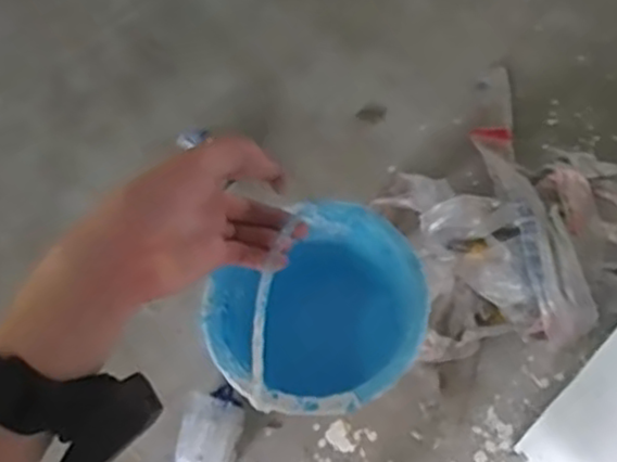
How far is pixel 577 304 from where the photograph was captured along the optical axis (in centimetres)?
154.6

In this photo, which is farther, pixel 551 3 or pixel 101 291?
pixel 551 3

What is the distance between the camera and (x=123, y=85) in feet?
6.70

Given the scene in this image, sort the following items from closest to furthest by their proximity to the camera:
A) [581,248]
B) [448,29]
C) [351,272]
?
1. [351,272]
2. [581,248]
3. [448,29]

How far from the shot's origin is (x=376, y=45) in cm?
206.7

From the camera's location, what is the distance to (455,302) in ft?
5.34

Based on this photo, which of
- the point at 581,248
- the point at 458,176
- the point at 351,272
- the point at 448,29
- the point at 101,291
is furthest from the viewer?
the point at 448,29

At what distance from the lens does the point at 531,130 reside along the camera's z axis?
5.928ft

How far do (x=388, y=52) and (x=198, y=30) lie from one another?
1.804 ft

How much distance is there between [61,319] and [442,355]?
1.29 meters

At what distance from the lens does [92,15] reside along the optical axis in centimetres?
214.6

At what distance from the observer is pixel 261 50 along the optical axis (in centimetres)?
213.2

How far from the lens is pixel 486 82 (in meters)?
1.91

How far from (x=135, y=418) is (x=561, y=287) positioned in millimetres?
1218

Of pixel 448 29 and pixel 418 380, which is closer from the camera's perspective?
pixel 418 380

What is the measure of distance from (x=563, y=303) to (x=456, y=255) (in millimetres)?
243

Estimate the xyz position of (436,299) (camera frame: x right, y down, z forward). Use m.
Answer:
(0.275, 0.149, 1.615)

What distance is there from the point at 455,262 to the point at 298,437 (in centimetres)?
51.9

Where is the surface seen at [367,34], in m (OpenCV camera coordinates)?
(0.164, -0.547, 2.090)

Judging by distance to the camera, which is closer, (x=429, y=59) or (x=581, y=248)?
(x=581, y=248)

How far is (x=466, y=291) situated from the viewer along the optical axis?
63.52 inches

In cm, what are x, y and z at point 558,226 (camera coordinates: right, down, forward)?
(49.3, -1.0, 146.6)

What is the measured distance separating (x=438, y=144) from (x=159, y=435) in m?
0.97
